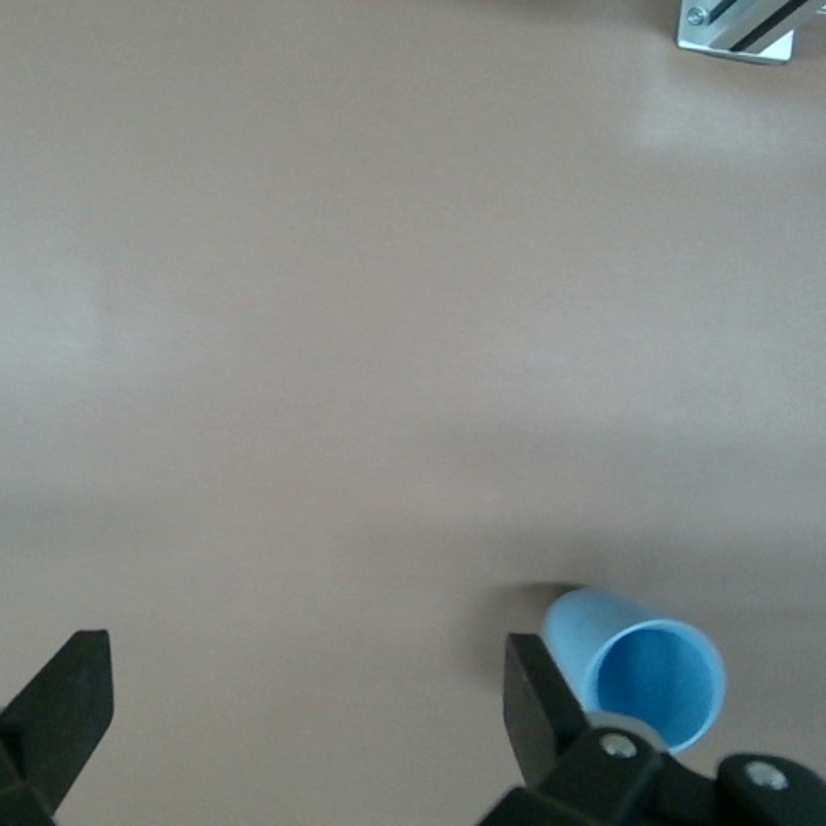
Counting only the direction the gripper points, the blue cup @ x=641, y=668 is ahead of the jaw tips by 259 mm.
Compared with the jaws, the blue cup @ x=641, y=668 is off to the right.
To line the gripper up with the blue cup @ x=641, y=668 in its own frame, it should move 200 mm right and 123 mm down.
